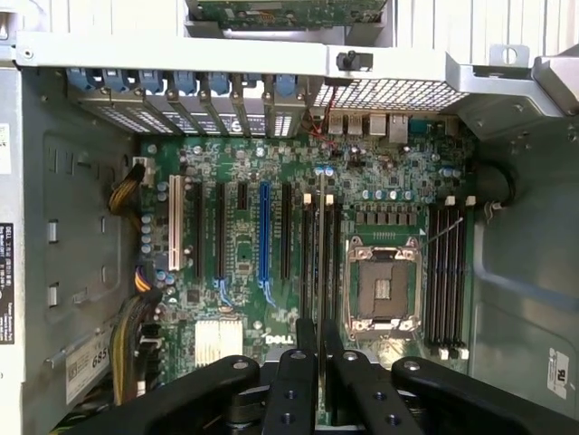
**what is distance of the point at (575, 225) to the camera
In m, please. Answer in JSON.**
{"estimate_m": 0.229}

**Need depth of the point at (387, 205) from the camera. In m, please. Answer in JSON.**
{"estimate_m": 0.344}

**Which has more distance from the camera: the point at (365, 334) or the point at (282, 364)? Answer in JSON.**
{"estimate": "point at (365, 334)"}

**the camera and the point at (339, 323) more than 0.16 m apart? Answer in JSON.**
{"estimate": true}

**i need the depth for the point at (420, 106)
In m, please. Answer in JSON.**
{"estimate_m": 0.292}

